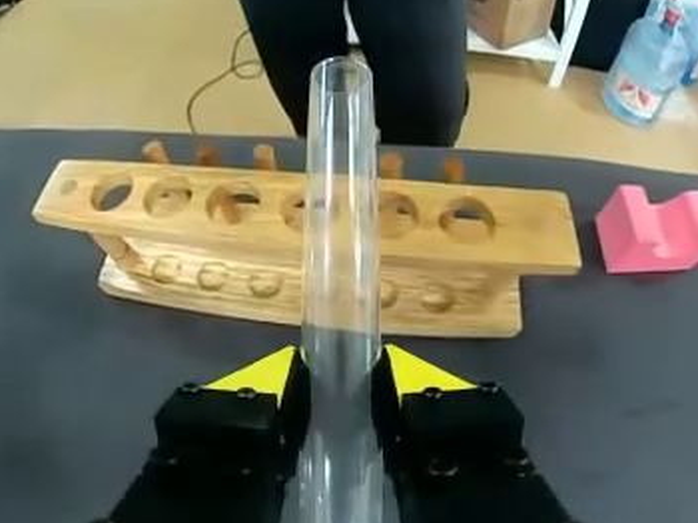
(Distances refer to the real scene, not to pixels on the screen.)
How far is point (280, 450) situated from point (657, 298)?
9.99 inches

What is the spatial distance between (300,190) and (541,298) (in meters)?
0.15

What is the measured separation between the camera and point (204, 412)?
0.08 metres

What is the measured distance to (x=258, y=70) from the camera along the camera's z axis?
1.49m

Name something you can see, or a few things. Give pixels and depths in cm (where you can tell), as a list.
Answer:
- pink block [659, 234]: 20.2 cm
- wooden rack [481, 256]: 14.4 cm
- clear glass test tube [338, 192]

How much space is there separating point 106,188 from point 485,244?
166mm

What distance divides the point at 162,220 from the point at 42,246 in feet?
0.56

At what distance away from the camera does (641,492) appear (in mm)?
166

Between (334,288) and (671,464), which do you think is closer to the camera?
(334,288)

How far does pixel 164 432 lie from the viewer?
7.4 centimetres

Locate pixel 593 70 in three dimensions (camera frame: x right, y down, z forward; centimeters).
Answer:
(104.9, -77.4, 144.0)

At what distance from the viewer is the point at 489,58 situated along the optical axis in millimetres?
1460

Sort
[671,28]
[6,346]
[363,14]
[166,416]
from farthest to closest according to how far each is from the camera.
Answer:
[671,28] → [363,14] → [6,346] → [166,416]

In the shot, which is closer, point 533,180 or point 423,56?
point 533,180

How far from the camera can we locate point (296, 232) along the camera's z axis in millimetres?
150

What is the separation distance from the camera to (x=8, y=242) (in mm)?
245

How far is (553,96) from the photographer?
1363 millimetres

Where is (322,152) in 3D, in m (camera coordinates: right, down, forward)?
(-0.008, -0.031, 0.116)
